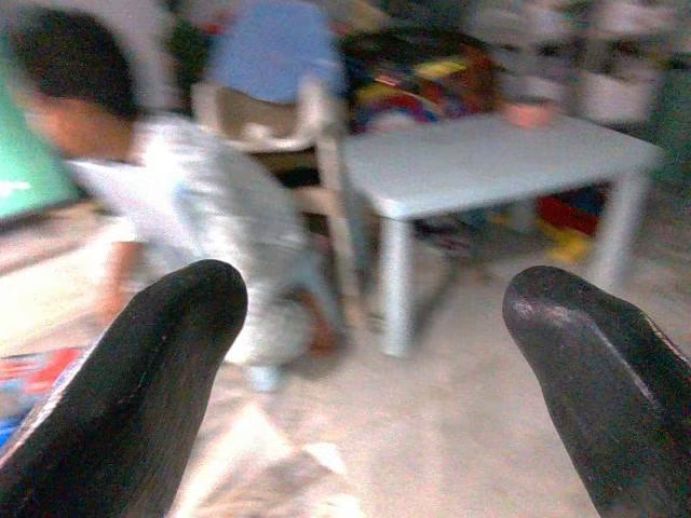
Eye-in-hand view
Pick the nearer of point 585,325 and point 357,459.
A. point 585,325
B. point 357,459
A
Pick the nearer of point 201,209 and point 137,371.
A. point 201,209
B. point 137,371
B
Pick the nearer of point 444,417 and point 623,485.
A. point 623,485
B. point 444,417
A
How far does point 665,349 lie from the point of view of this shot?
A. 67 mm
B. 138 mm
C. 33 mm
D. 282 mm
A
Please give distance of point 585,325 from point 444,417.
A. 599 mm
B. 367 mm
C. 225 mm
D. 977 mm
D
